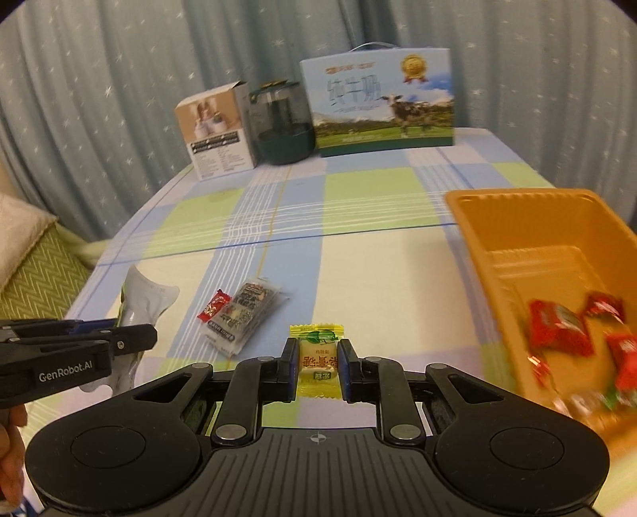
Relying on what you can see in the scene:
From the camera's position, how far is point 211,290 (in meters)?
0.331

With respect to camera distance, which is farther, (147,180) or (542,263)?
(147,180)

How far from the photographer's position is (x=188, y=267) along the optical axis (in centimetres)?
37.6

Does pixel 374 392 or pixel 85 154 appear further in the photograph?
pixel 85 154

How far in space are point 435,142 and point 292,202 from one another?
31.6 cm

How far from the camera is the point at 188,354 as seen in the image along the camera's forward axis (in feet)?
0.877

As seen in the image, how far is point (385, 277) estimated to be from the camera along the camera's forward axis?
0.968 feet

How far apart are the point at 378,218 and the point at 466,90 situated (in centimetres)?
53.1

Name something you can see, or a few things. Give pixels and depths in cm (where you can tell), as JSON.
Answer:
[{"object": "green cushion", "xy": [36, 271]}, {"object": "orange bin", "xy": [518, 223], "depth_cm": 26.5}, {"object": "dark green glass jar", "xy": [283, 127]}, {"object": "clear dark snack pack", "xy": [243, 314]}, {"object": "blue milk carton box", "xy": [378, 100], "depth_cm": 47.0}, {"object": "checked tablecloth", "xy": [378, 271], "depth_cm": 30.3}]

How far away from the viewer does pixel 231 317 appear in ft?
0.871

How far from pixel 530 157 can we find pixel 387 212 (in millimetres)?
658

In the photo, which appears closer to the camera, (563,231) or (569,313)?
(569,313)

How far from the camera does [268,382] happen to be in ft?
0.294

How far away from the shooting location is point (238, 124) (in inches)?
20.53

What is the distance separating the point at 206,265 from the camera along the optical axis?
369mm

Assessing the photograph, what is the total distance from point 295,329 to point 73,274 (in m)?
1.130

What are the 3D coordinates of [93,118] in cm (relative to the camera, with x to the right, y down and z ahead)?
(-76.9, -53.9, 69.7)

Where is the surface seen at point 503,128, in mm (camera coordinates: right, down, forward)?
(512, -405, 631)
